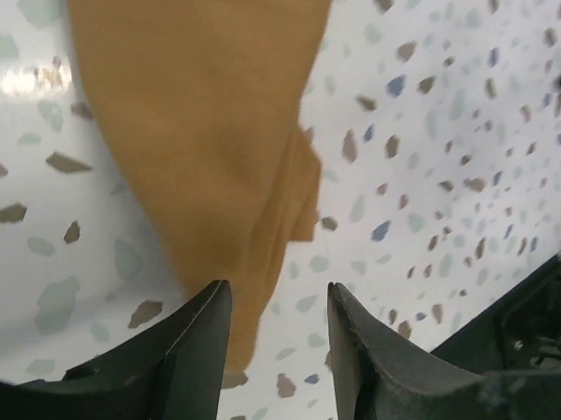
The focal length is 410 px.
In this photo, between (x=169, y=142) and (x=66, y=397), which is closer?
(x=66, y=397)

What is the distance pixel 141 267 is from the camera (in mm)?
207

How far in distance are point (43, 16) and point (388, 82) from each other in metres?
0.20

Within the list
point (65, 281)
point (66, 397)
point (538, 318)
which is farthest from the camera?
point (538, 318)

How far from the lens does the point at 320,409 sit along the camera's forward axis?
10.99 inches

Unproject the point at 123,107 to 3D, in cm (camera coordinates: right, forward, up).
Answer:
(-7.0, 18.7, 4.6)

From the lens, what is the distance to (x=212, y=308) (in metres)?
0.11

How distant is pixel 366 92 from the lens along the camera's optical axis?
0.27m

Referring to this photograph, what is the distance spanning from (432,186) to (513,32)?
0.17 m

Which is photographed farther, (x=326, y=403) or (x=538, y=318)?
(x=538, y=318)

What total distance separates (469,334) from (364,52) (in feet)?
0.87

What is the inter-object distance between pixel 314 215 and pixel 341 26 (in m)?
0.12

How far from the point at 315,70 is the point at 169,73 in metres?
0.09

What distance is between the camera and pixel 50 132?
181mm

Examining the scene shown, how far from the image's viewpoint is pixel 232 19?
0.673 feet

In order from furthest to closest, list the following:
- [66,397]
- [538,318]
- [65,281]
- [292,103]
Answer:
[538,318] > [292,103] > [65,281] > [66,397]

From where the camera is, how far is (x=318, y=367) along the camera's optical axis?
0.27 metres

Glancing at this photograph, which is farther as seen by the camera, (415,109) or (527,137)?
(527,137)

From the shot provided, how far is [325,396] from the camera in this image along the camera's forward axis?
280mm

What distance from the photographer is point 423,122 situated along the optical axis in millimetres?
302

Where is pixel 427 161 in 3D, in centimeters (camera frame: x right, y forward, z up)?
(11.2, 30.9, 3.7)

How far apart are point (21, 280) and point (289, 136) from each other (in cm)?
14.9

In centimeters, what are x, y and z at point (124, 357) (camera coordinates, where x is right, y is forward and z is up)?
(-3.1, 8.1, -2.9)
